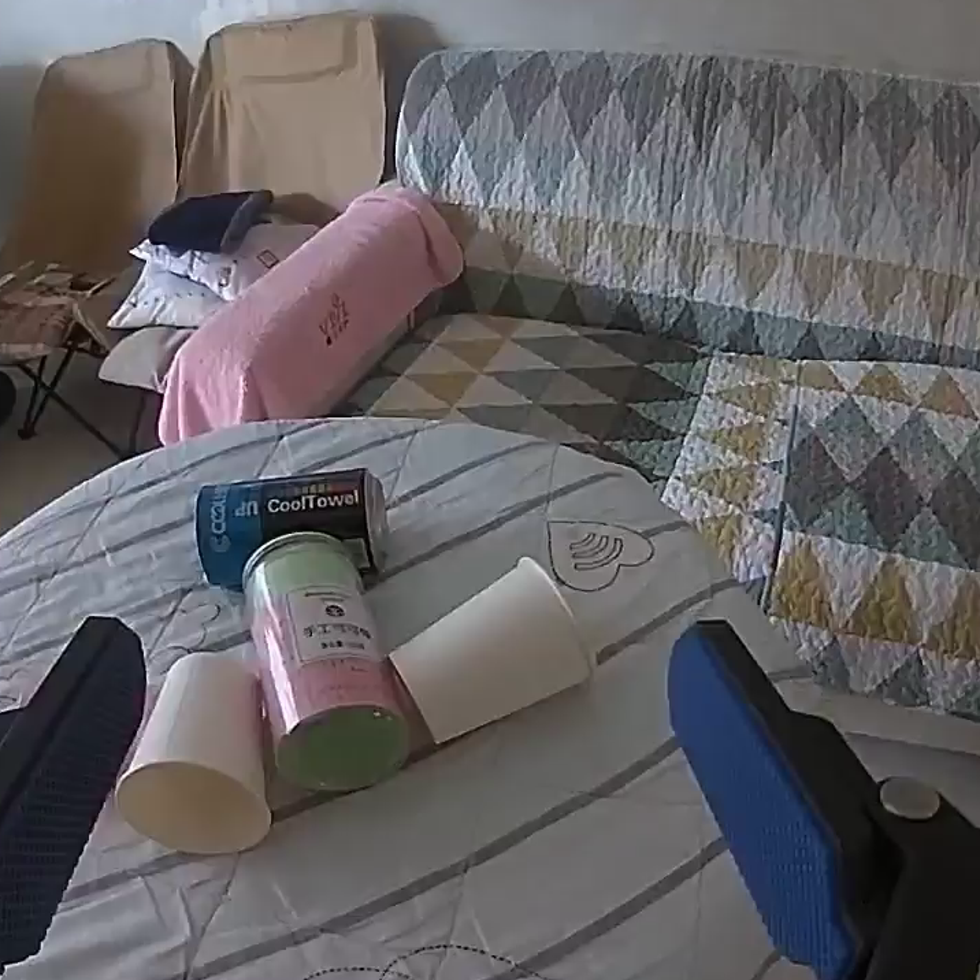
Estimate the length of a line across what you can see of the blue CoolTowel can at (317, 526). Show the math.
True span: about 11.5 cm
Endpoints: (198, 540), (383, 519)
Span in the image = sqrt((383 - 198)^2 + (540 - 519)^2) = 186 px
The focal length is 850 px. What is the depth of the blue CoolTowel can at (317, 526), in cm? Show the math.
Depth = focal length * true span / span in the image = 850 * 11.5 / 186 = 52.6 cm
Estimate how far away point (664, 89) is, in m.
1.307
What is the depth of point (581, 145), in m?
1.367
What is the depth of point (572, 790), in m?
0.380
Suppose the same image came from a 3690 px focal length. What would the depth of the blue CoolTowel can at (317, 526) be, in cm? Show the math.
Depth = focal length * true span / span in the image = 3690 * 11.5 / 186 = 228.1 cm
